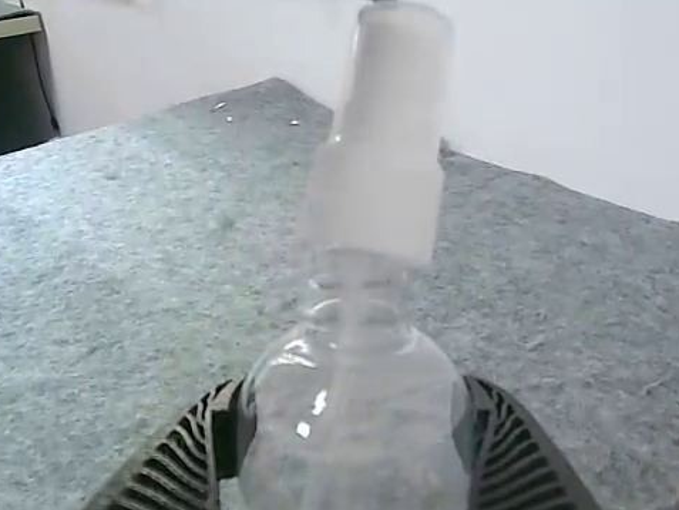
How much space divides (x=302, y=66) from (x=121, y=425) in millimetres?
494

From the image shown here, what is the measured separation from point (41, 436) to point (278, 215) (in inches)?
9.29

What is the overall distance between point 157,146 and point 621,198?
418 mm

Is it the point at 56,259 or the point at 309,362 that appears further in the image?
the point at 56,259

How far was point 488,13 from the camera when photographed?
513mm

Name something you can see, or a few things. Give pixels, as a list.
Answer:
- upright clear bottle (342, 449)

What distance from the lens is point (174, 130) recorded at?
2.142 feet

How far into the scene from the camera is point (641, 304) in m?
0.388

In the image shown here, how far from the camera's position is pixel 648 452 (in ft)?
0.972

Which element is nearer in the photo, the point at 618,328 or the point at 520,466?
the point at 520,466

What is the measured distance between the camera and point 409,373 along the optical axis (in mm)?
110

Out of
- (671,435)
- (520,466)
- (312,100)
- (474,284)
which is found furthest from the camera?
(312,100)

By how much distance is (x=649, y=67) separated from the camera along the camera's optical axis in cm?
43.4

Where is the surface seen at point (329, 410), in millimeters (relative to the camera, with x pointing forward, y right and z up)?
(109, -2, -27)

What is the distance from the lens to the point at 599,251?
1.442 feet

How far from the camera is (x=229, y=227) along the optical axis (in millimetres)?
488

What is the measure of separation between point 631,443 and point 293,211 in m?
0.297

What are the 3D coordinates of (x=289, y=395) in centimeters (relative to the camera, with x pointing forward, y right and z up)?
(11.2, -0.9, -2.4)
